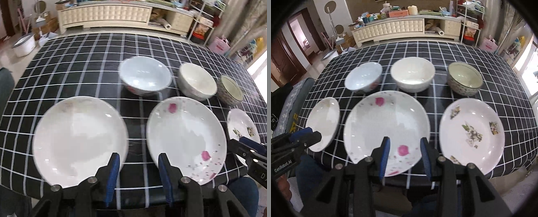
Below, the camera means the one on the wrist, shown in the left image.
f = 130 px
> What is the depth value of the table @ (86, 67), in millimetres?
313
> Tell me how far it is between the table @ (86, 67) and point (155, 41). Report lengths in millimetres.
277
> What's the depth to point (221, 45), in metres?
1.281
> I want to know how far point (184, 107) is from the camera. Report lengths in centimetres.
25.8
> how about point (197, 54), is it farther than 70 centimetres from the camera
No
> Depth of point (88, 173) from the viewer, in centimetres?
16.9
